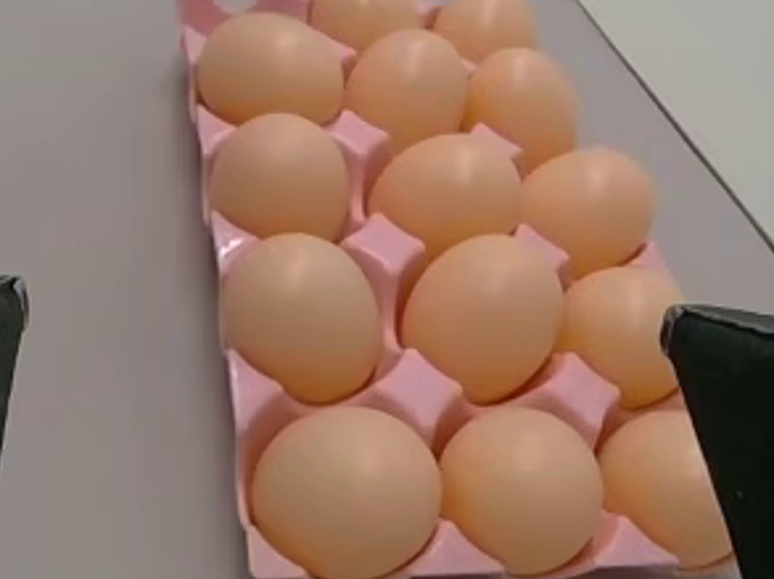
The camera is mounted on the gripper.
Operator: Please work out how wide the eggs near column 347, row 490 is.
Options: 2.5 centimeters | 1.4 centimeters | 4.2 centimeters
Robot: 4.2 centimeters
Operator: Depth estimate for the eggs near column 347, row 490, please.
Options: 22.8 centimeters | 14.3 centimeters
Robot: 22.8 centimeters
